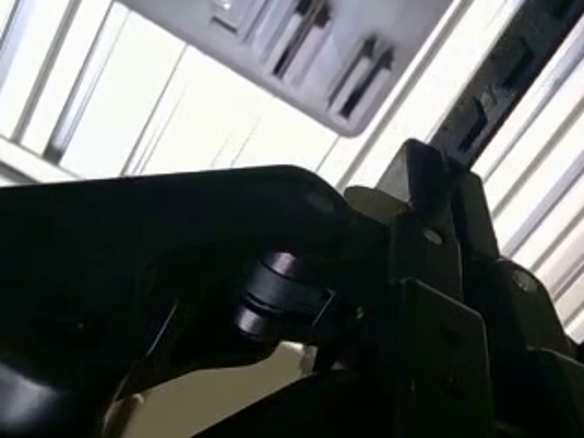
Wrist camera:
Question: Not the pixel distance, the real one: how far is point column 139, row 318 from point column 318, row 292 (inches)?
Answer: around 1.3 inches

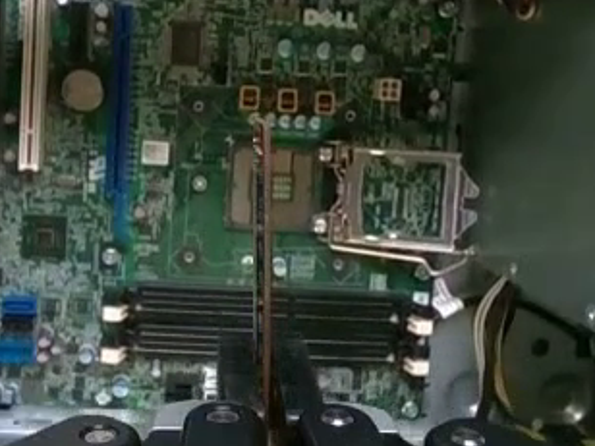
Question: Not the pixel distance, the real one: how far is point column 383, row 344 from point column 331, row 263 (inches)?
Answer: around 1.9 inches

